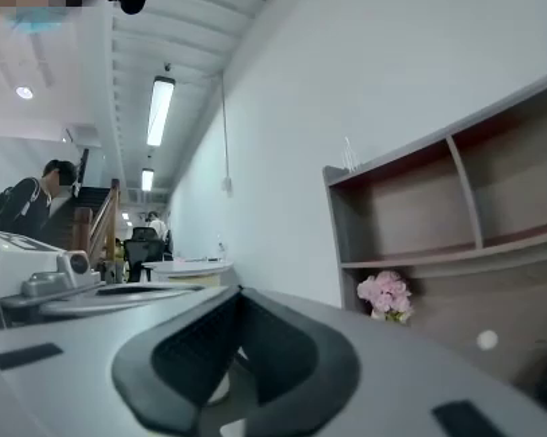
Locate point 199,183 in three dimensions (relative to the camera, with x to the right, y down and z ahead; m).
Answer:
(-0.833, -0.388, 2.176)

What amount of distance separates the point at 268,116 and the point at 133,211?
175.77 inches

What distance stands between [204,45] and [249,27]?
1.453ft

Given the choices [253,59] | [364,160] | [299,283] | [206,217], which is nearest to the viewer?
[364,160]

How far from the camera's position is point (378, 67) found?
1.706 feet

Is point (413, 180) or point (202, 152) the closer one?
point (413, 180)

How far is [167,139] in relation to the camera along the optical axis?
2.672 m

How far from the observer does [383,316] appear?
0.466 meters

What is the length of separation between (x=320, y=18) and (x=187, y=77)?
1592mm

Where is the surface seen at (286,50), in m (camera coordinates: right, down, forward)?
(0.099, -0.886, 0.878)

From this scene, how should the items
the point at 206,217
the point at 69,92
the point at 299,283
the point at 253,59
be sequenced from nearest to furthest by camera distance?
1. the point at 299,283
2. the point at 253,59
3. the point at 206,217
4. the point at 69,92

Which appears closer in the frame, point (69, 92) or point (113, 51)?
point (113, 51)

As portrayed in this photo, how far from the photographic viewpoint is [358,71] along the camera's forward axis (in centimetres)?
58.1

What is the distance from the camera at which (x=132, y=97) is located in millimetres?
1733

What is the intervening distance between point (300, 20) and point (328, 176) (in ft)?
3.004

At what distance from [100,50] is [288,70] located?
155.1cm

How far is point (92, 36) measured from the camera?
785mm

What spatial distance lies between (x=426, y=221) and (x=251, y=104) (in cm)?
117.3

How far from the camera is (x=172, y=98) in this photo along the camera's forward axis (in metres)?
1.917

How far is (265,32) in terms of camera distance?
104.3 centimetres

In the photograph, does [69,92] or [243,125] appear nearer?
[243,125]

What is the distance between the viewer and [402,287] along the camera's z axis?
17.71 inches

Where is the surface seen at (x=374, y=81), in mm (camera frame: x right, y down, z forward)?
(336, -422, 540)
